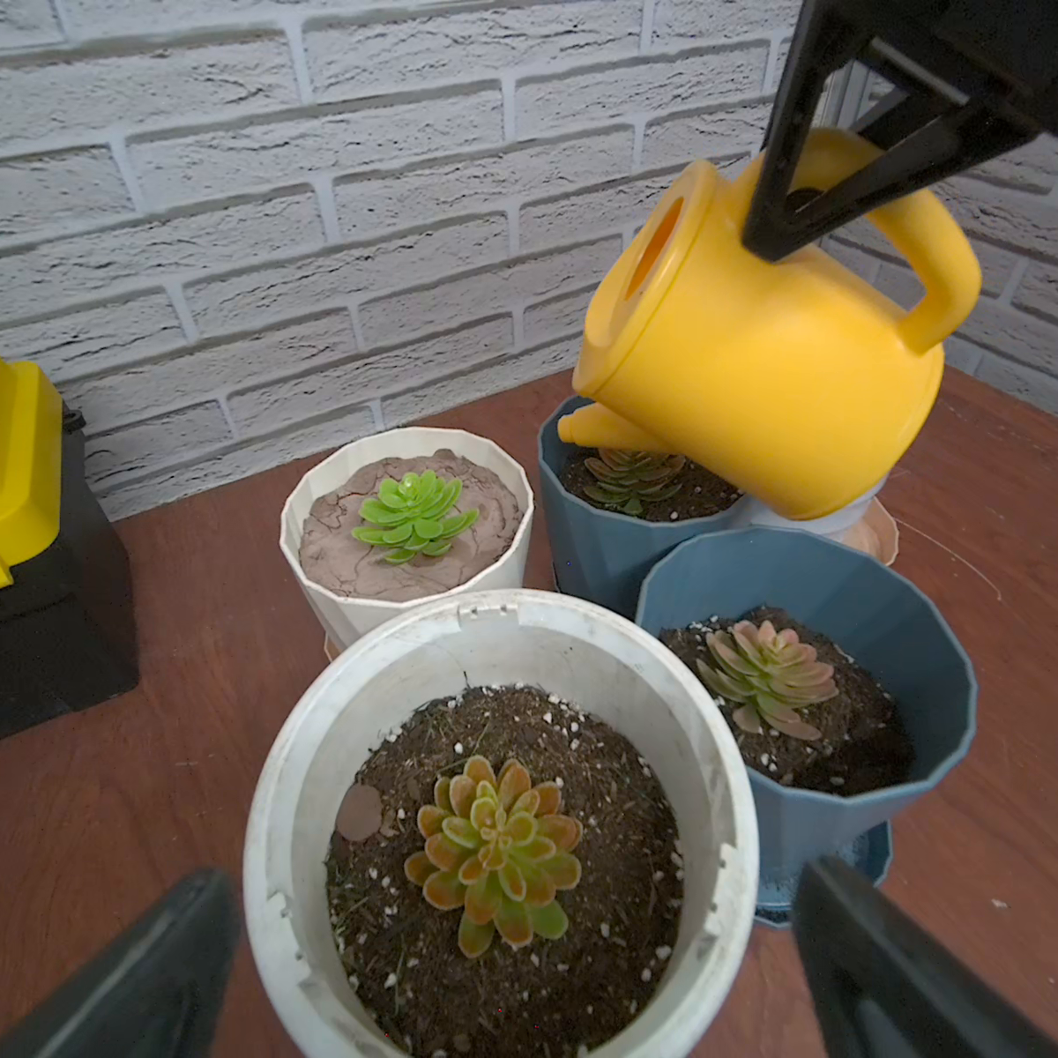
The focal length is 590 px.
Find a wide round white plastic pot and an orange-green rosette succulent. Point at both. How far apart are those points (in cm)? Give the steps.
Wide round white plastic pot: at (547, 641), depth ~ 26.3 cm
Orange-green rosette succulent: at (495, 861), depth ~ 21.0 cm
Gap across the image ~ 6.8 cm
Depth gap = 26.3 - 21.0 = 5.3 cm
Straight-line distance = sqrt(gap across the image**2 + depth gap**2) = sqrt(6.8**2 + 5.3**2) = 8.6 cm
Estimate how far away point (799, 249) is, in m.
0.21
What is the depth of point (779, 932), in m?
0.29
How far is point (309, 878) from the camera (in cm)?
21.0
